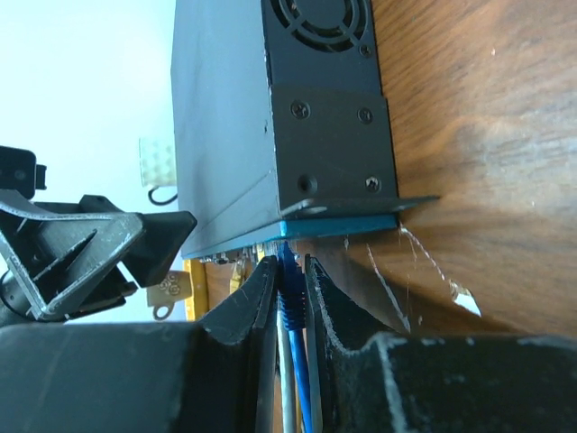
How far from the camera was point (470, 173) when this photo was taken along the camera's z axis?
0.093 m

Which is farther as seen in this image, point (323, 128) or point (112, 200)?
point (112, 200)

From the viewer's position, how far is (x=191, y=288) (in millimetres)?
599

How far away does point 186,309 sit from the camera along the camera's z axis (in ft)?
2.455

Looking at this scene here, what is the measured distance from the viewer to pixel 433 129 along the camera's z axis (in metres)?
0.105

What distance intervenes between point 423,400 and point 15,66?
86.2 centimetres

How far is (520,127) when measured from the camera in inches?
3.14

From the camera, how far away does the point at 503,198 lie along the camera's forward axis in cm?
8.4

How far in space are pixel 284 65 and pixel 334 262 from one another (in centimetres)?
9.1

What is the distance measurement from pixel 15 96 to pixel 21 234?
582 mm

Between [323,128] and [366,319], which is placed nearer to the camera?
[366,319]

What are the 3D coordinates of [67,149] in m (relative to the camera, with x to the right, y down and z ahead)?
(-0.440, -0.140, 0.676)

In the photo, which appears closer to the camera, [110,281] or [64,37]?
[110,281]

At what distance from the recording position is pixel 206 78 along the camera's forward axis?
0.730 feet

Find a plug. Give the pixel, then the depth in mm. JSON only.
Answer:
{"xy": [288, 271], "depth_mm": 138}

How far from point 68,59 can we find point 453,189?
812mm

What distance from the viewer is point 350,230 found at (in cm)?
11.6

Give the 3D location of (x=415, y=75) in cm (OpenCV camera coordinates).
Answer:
(3.7, -4.6, 11.1)
